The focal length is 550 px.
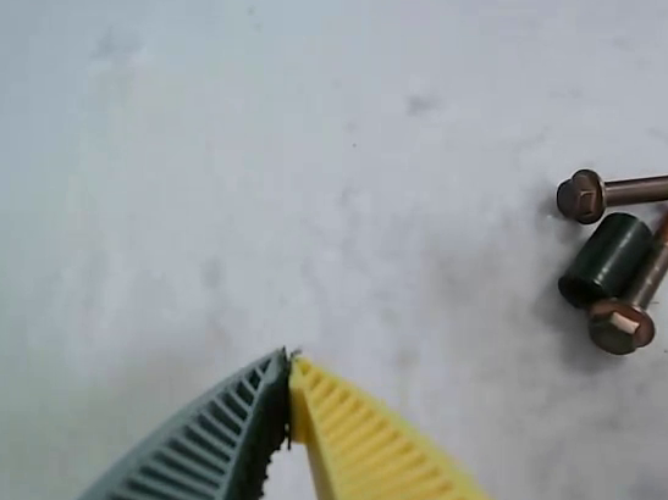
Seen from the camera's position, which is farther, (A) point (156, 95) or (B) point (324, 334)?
(A) point (156, 95)

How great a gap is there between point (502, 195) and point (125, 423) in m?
0.153

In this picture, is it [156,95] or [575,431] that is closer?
[575,431]

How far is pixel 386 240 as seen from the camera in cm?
20.0

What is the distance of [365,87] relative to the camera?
0.239 meters

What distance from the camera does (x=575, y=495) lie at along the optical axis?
0.158 metres

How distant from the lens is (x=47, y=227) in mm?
211

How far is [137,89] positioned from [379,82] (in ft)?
0.355

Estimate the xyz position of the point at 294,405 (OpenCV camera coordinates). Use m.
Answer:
(-0.009, 0.034, 0.120)

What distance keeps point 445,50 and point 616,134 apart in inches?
3.16

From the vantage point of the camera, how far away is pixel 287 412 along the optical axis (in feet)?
0.403

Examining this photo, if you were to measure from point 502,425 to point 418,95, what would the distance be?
5.40 inches

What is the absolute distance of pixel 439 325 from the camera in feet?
0.602

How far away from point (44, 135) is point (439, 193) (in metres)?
0.169

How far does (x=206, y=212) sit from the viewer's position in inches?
8.23

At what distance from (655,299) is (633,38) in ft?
0.419

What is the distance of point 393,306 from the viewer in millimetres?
187

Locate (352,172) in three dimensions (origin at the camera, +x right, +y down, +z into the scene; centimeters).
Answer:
(0.7, -3.0, 21.6)

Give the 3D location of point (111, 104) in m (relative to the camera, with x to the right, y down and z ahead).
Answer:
(-0.098, -0.064, 0.243)

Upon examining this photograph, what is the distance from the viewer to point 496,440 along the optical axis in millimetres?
165

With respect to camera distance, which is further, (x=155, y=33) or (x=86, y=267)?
(x=155, y=33)
